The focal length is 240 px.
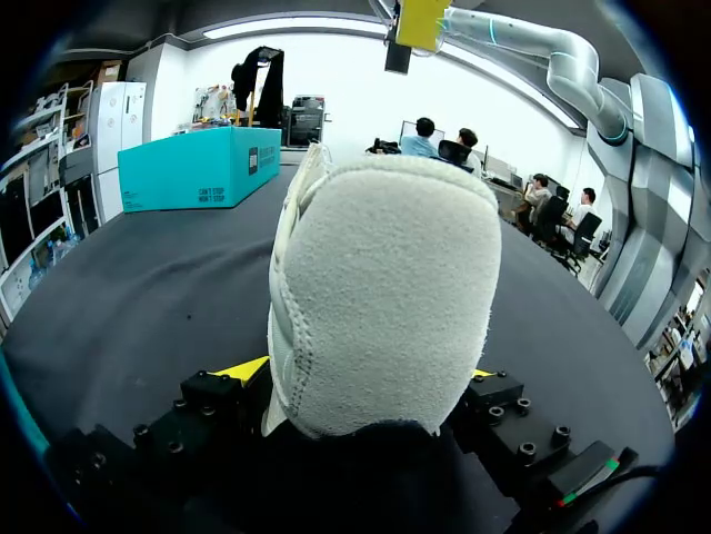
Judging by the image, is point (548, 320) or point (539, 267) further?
point (539, 267)

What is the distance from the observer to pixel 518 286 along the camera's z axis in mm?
253

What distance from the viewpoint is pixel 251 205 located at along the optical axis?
0.371m

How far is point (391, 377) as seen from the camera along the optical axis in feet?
0.176

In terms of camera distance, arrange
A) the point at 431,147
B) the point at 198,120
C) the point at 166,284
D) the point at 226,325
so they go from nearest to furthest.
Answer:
the point at 226,325 → the point at 166,284 → the point at 431,147 → the point at 198,120

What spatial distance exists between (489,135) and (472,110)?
1.483ft

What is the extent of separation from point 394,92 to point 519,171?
236.6 centimetres

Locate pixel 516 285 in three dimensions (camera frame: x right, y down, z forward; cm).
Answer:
(21.2, 1.7, 25.4)

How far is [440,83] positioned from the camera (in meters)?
2.300

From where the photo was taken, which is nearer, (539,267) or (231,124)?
(539,267)

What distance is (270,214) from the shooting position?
340 mm

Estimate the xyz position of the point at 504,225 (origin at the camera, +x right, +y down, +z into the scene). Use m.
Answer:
(0.399, -0.125, 0.518)

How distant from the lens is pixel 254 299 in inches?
6.90

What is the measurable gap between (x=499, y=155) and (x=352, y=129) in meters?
2.275

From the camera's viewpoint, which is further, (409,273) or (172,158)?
(172,158)

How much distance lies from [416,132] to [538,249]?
280.1cm

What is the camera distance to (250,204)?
0.373 meters

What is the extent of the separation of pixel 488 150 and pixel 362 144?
6.193ft

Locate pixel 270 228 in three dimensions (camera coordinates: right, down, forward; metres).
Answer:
(-0.110, -0.058, 0.294)

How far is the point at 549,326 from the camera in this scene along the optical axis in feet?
0.616

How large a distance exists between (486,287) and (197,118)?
12.591 feet

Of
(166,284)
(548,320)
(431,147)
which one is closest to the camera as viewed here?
(166,284)

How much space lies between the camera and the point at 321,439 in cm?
6.1
